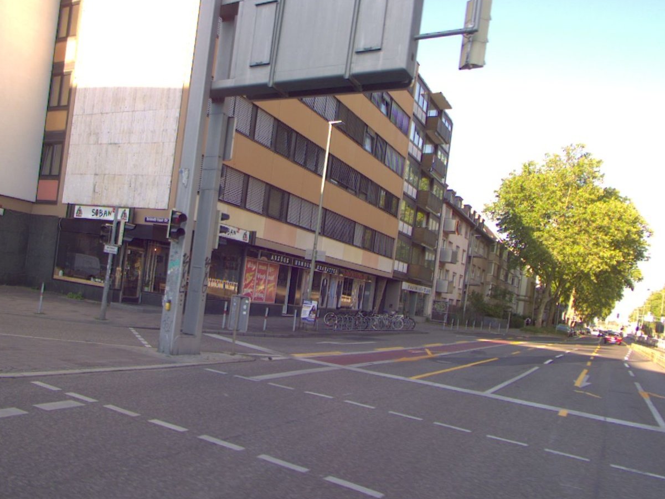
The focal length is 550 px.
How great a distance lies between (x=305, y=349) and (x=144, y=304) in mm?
8031

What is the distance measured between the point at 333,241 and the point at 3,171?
55.1 ft

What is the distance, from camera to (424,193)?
44100 millimetres

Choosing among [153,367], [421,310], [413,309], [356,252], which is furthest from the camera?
[421,310]

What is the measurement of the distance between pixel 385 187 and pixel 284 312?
12.5 meters

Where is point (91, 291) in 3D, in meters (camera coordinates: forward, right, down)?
(19.93, -9.22, 1.51)

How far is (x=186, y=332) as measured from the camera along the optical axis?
36.3ft

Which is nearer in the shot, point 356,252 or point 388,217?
point 356,252

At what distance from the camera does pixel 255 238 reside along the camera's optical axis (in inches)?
923

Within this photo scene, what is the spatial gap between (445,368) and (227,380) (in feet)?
29.3

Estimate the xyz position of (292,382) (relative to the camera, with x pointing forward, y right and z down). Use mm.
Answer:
(9467, -712, 2255)

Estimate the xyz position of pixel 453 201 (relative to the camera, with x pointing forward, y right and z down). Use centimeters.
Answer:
(6061, 1260, -482)

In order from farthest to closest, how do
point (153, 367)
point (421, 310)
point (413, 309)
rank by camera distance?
point (421, 310)
point (413, 309)
point (153, 367)

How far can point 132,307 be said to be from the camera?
19065 mm

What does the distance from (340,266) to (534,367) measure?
13.7 metres

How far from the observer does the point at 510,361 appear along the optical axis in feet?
72.0

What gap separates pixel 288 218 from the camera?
1031 inches

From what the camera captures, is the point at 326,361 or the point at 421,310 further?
the point at 421,310

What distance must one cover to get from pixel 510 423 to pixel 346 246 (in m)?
24.1

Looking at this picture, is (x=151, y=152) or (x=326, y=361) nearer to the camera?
(x=326, y=361)

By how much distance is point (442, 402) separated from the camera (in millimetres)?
9596

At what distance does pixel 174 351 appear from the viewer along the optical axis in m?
10.4

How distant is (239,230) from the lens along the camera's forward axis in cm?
2218
